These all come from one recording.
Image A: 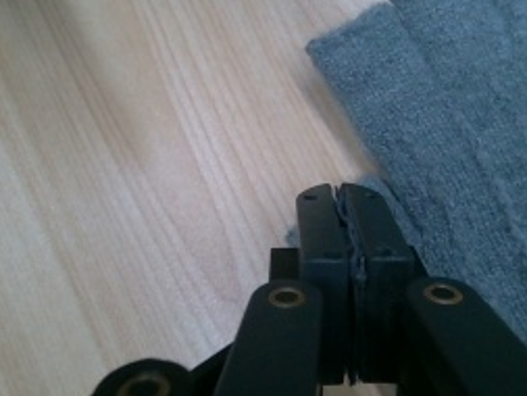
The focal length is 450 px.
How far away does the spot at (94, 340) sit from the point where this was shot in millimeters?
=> 123
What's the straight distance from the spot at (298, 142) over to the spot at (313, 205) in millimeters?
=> 33
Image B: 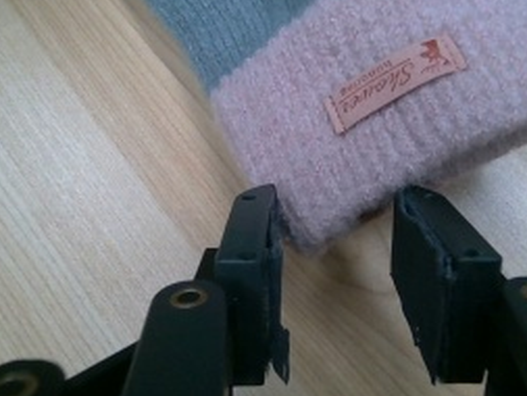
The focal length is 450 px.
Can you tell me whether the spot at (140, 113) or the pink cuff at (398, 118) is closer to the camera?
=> pink cuff at (398, 118)
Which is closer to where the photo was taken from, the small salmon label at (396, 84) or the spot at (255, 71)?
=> small salmon label at (396, 84)
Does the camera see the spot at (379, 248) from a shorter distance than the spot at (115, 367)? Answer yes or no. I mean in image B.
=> No.
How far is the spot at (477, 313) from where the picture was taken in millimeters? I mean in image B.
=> 69
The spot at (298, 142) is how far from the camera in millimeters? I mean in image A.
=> 119
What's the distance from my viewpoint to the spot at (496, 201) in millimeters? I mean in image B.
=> 125
